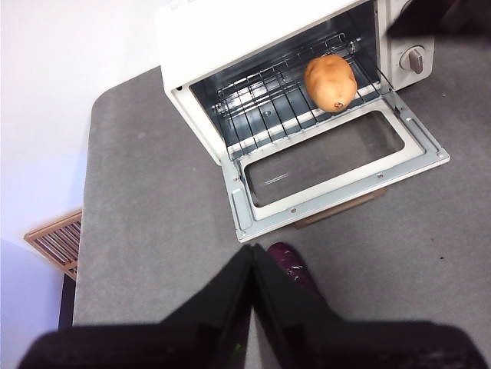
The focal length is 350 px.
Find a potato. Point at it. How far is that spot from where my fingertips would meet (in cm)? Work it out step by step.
Where the fingertips would meet: pixel (254, 268), depth ≈ 12.3 cm
Potato: pixel (330, 81), depth ≈ 48.1 cm
Ahead = object depth − fingertip depth = 48.1 − 12.3 = 35.8 cm
Right of the fingertips ≈ 10.8 cm
Down from the fingertips ≈ -17.2 cm
Straight-line distance = √(ahead² + right² + down²) = √(35.8² + 10.8² + (-17.2)²) = 41.2 cm
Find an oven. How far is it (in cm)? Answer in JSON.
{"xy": [231, 23], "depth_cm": 46.7}
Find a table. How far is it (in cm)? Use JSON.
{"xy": [146, 200], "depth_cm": 64.1}
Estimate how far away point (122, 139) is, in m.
0.761
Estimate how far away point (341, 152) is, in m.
0.549
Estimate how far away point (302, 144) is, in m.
0.583
